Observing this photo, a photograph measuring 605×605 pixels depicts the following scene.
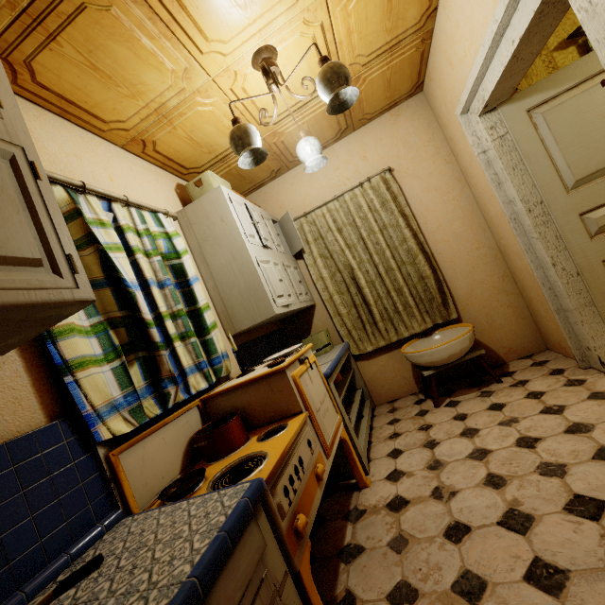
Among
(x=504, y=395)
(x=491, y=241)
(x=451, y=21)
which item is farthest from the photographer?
(x=491, y=241)

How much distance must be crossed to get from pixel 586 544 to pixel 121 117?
10.6ft

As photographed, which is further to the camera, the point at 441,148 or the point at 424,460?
the point at 441,148

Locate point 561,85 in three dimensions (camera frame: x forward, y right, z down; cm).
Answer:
(214, 183, -154)

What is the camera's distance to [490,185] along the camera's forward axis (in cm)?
265

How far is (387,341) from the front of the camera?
329 centimetres

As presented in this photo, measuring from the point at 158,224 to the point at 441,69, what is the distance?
8.69 ft

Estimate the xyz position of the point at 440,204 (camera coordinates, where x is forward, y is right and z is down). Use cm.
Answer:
(318, 145, -103)

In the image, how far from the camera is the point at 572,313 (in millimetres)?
2268

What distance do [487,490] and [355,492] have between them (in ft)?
2.74

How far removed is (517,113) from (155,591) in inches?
125

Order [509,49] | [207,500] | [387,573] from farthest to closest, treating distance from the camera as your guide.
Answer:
[509,49], [387,573], [207,500]

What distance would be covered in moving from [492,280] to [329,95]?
2.45 meters

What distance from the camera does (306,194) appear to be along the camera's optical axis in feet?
11.6

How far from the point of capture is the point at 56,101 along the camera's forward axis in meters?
1.71

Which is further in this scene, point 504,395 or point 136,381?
point 504,395

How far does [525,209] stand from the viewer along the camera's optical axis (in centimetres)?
227

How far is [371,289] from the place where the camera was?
3.30 metres

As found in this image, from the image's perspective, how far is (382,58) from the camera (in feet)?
8.09

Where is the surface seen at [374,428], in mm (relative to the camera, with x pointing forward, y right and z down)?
(2920, 698, 1218)

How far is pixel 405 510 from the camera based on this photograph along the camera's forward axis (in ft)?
5.69

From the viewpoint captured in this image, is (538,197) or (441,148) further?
(441,148)

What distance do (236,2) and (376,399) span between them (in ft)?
11.5
